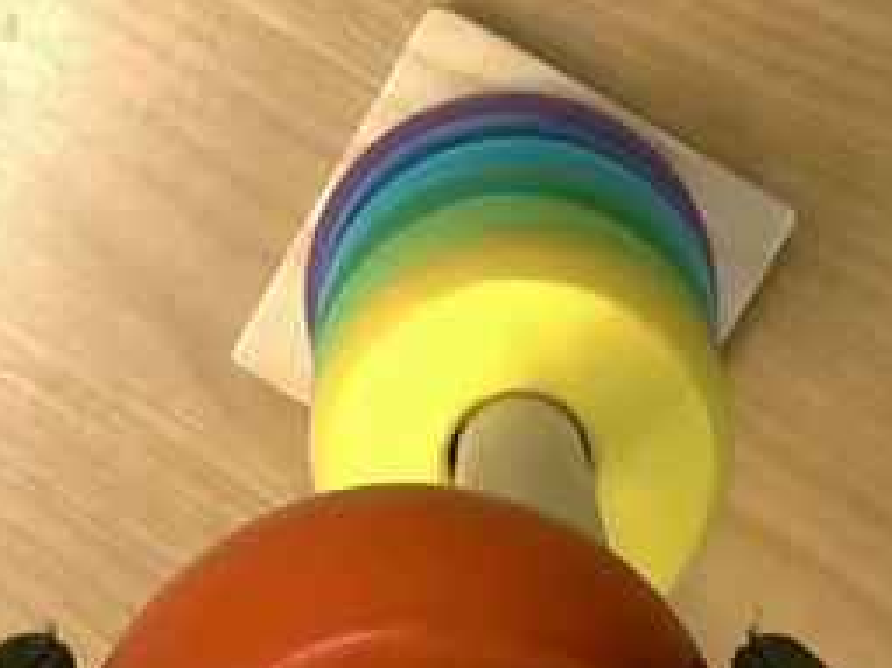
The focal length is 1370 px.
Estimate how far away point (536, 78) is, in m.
0.266
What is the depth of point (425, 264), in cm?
16.6
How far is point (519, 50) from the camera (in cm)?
26.6
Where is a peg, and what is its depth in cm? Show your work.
Location: (522, 456)
Endpoints: (462, 427), (595, 480)
Apparent span = √((595 - 462)² + (480 - 427)²) = 143 px
True span ≈ 1.6 cm
Distance from the camera = focal length · true span / apparent span = 1370 · 1.6 / 143 = 15.3 cm
